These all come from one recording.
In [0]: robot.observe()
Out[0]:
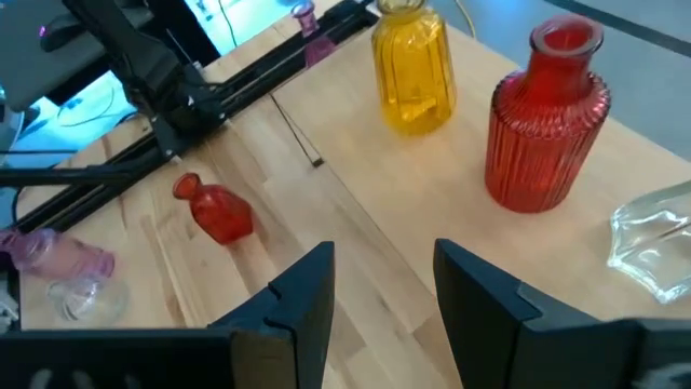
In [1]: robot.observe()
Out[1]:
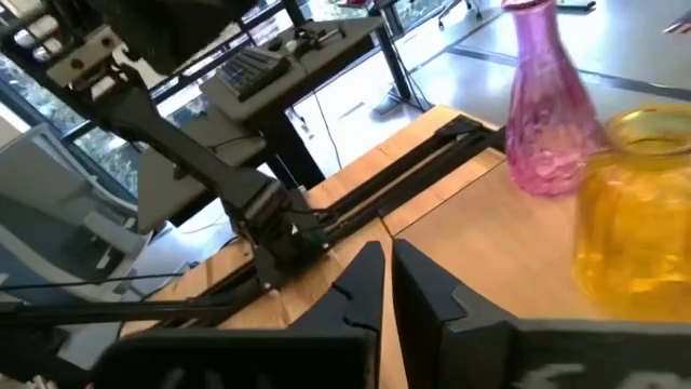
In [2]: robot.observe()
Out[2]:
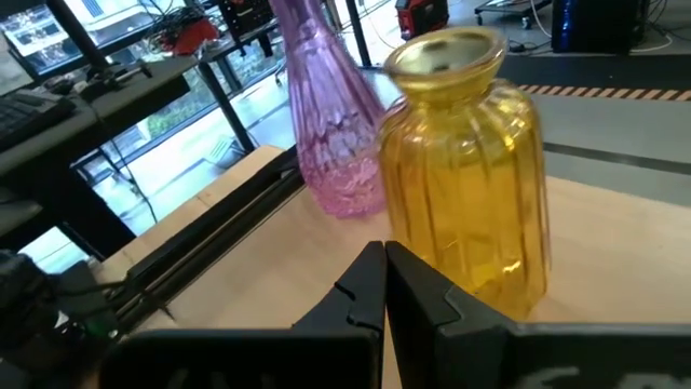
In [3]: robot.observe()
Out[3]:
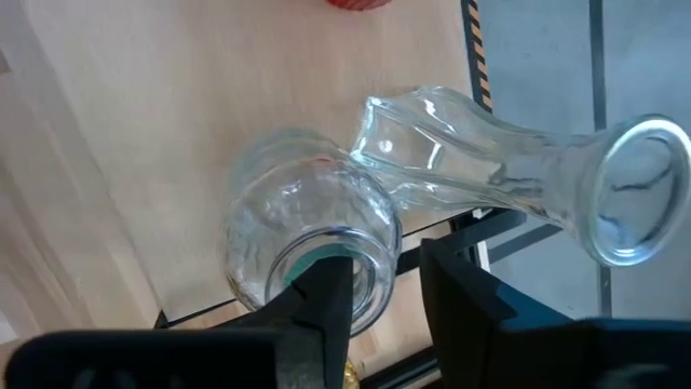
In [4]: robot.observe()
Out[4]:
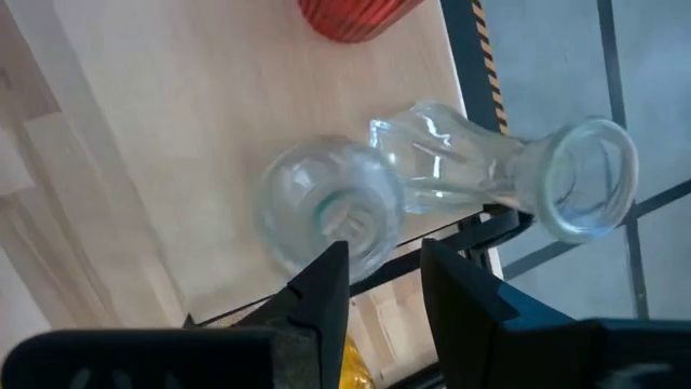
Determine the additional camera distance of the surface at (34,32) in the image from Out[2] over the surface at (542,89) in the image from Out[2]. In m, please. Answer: 0.424 m
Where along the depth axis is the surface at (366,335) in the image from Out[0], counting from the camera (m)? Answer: 0.380 m
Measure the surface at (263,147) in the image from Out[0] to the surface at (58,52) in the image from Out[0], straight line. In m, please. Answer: 0.632 m
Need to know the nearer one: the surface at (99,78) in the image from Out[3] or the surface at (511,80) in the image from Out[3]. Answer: The surface at (99,78) in the image from Out[3]
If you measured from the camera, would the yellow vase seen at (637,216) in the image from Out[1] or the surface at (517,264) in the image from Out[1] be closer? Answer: The yellow vase seen at (637,216) in the image from Out[1]
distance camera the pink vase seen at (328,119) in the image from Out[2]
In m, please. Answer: 0.191 m
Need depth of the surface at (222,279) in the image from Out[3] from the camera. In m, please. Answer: 0.182 m
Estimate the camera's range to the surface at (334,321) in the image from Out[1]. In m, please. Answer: 0.060 m
